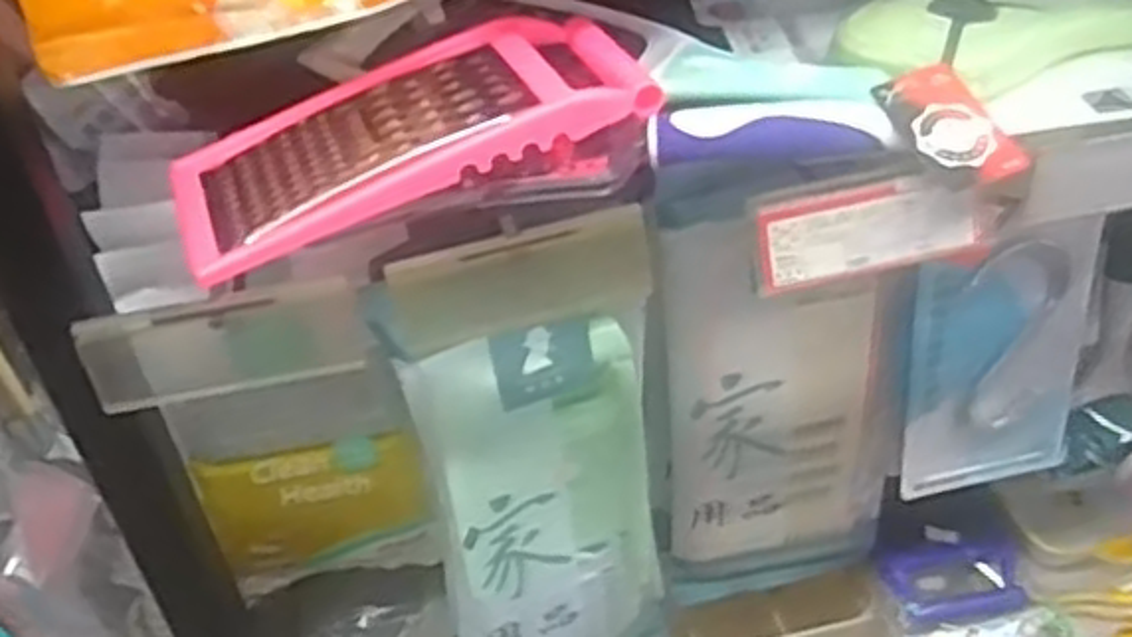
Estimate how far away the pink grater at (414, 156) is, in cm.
50.0
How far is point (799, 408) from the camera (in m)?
0.650
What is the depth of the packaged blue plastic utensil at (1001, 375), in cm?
63.3
